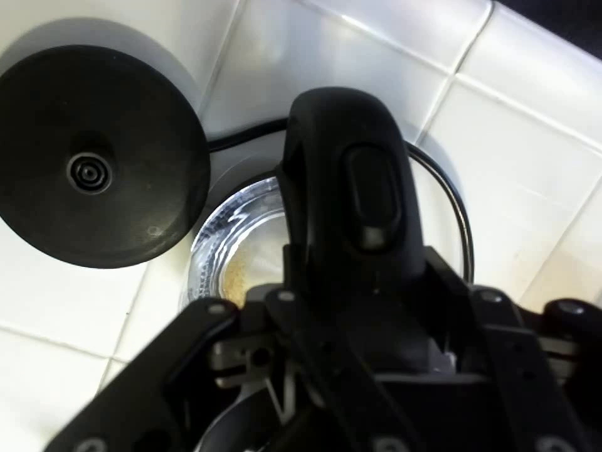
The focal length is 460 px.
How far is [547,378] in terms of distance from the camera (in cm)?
9.1

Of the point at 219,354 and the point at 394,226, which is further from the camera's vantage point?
the point at 394,226

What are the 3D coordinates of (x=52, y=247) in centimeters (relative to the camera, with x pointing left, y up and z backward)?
(17.4, -1.5, -31.2)

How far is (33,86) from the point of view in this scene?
0.901 ft

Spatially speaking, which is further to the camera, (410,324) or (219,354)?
(410,324)

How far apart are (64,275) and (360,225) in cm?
28.0

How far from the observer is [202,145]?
30.5cm

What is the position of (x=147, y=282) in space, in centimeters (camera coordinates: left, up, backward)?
(12.2, -4.5, -35.7)

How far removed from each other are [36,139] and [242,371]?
24.4 centimetres

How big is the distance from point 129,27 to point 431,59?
20.5 cm

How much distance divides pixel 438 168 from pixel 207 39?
18.8cm

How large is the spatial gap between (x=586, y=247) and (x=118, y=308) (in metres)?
0.391

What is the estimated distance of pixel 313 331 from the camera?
10.3cm

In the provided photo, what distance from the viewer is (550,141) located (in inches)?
14.24

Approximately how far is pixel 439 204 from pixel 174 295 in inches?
8.73

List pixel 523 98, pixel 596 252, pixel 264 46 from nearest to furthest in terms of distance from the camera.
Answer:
1. pixel 264 46
2. pixel 523 98
3. pixel 596 252

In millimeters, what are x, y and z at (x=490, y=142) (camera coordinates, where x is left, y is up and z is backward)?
(-142, 63, -356)

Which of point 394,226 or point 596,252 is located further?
point 596,252

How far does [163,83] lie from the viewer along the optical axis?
11.29 inches

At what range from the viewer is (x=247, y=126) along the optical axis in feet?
1.068

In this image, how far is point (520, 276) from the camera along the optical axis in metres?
0.402

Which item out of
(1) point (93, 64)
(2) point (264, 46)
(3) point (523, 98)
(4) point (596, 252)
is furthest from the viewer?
(4) point (596, 252)

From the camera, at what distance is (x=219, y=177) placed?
334 millimetres
